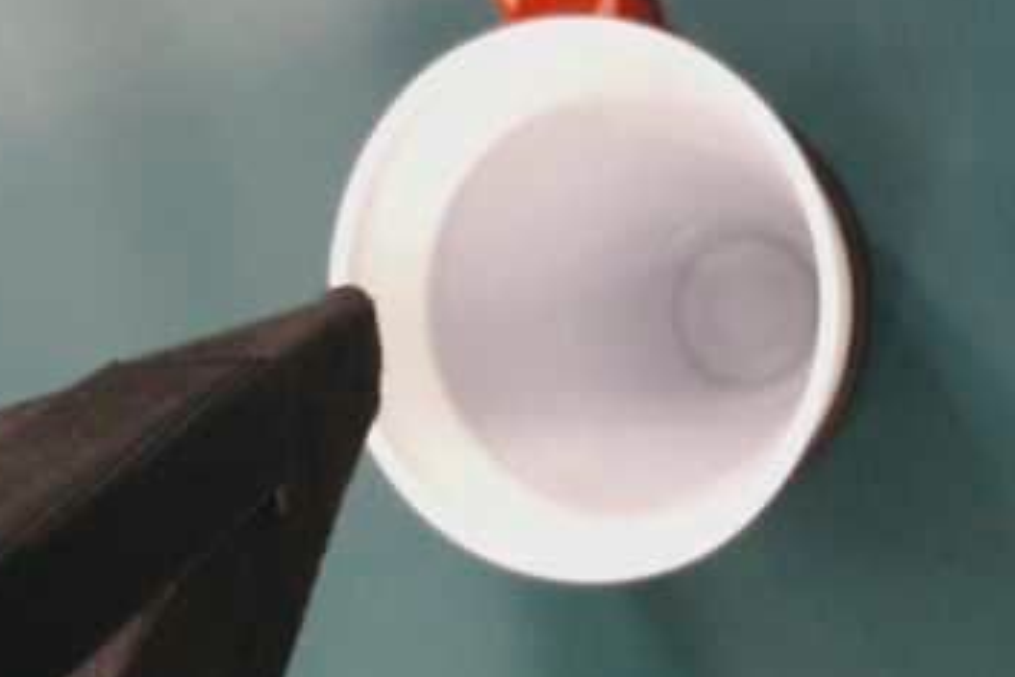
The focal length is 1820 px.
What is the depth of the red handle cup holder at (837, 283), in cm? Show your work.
True size ≈ 7.9 cm
Edge pixels: (453, 541), (722, 60)
Apparent size = √((722 - 453)² + (541 - 60)²) = 551 px
Depth = focal length × true size / apparent size = 1820 × 7.9 / 551 = 26.1 cm
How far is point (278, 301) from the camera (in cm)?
34.6
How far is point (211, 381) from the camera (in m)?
0.094
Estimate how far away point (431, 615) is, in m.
0.342
